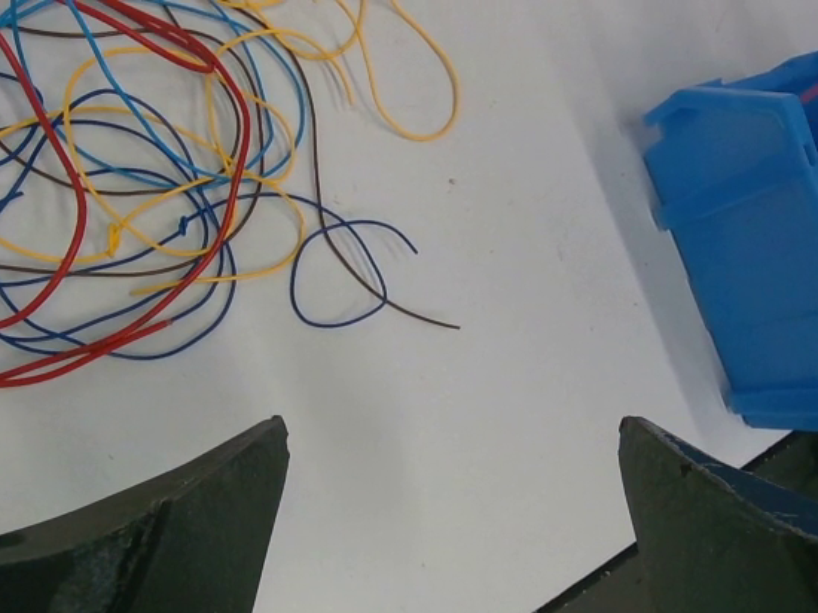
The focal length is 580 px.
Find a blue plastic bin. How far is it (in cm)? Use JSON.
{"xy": [814, 296], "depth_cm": 32.1}
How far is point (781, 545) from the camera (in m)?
0.075
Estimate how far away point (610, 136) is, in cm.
38.7
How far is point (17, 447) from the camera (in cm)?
24.8
